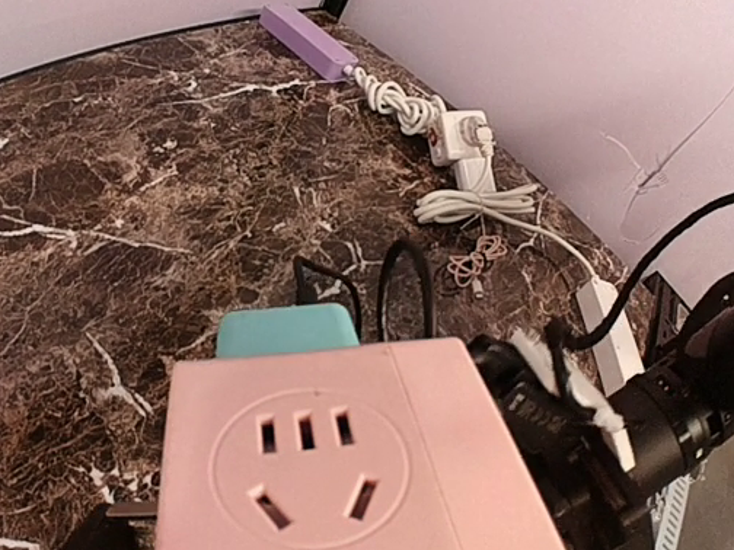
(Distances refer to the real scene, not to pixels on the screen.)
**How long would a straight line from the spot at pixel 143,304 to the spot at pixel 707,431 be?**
Roughly 35.4 cm.

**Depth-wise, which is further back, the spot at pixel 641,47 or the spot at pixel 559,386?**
The spot at pixel 641,47 is further away.

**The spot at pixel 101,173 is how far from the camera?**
The camera is 37.2 cm from the spot at pixel 101,173.

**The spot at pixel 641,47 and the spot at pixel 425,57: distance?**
Close to 35.9 cm.

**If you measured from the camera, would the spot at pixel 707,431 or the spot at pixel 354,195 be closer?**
The spot at pixel 707,431 is in front.

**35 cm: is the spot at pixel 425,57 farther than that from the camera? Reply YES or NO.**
YES

